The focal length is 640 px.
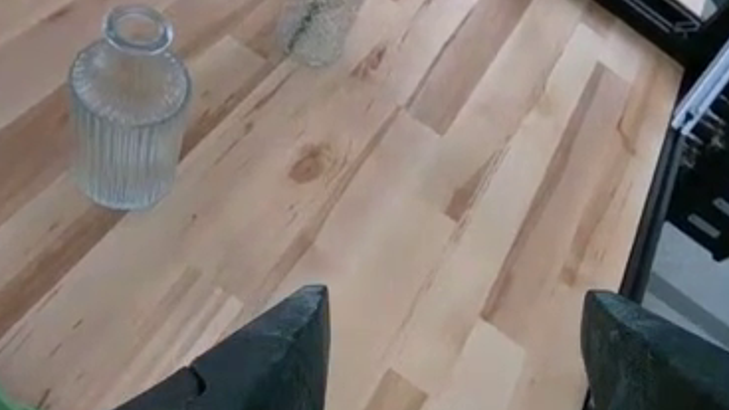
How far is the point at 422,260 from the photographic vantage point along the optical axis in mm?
445

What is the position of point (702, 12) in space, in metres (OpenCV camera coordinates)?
(0.399, -0.227, 0.731)

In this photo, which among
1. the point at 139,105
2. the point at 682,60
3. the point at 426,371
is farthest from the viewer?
the point at 682,60

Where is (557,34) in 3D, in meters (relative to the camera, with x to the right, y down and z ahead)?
(0.193, -0.170, 0.628)

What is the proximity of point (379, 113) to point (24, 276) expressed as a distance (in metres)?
0.264

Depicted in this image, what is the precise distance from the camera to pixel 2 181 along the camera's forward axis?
0.376 m

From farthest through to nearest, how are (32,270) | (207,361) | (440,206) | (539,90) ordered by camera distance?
1. (539,90)
2. (440,206)
3. (32,270)
4. (207,361)

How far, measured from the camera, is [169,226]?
15.58 inches

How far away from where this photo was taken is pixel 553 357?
442 millimetres

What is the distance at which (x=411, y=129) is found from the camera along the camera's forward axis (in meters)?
0.500

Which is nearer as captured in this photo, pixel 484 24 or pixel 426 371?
pixel 426 371

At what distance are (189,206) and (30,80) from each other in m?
0.126

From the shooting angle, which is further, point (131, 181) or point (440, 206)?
point (440, 206)

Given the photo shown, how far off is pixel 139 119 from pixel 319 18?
0.195 meters

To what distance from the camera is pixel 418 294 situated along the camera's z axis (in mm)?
432

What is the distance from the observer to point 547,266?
481mm

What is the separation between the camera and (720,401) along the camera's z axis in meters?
0.065

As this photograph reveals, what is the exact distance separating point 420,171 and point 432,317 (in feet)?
0.381

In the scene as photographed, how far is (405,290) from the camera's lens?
1.407ft

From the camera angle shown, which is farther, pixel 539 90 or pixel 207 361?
pixel 539 90

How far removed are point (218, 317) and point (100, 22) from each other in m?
0.224

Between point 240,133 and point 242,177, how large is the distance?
0.113 feet

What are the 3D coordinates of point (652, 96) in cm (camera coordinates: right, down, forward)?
(29.4, -11.1, 63.6)
